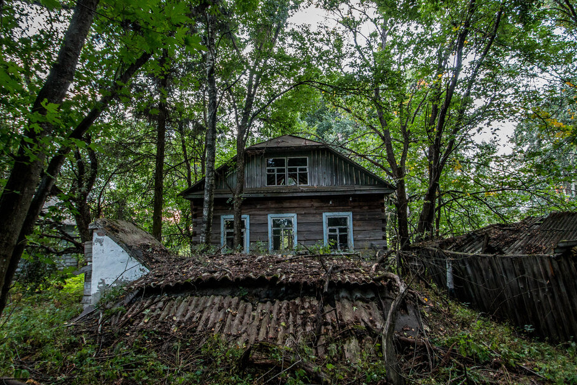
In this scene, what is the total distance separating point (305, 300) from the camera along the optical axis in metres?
5.07

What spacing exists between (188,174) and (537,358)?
50.6ft

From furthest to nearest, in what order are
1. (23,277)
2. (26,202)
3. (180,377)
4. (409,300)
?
1. (23,277)
2. (409,300)
3. (180,377)
4. (26,202)

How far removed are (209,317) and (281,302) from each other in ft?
4.02

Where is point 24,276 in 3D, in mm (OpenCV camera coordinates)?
(-7164, 2253, 7924)

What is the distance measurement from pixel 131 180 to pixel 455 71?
13.0m

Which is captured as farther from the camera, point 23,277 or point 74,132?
point 23,277

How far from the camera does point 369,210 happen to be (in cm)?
1309

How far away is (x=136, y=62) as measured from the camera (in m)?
3.59

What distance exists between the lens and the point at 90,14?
303 centimetres

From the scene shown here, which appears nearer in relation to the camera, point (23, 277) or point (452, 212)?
point (23, 277)

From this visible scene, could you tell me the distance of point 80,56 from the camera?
3.49 meters

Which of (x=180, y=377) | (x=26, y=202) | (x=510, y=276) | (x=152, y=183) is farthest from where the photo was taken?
(x=152, y=183)

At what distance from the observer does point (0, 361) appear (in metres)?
3.43

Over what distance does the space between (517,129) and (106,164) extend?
2327 cm

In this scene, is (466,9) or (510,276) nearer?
(510,276)

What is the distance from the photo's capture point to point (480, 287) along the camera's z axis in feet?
23.0

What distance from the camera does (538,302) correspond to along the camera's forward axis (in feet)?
17.8

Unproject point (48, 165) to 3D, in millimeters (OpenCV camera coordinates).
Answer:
(-2594, -294, 3100)

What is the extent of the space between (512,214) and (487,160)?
10.1ft

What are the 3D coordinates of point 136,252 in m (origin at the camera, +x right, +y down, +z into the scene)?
(-3.58, 1.40, 6.81)

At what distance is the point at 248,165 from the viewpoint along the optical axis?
13.7 meters

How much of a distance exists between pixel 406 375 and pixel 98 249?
22.1ft
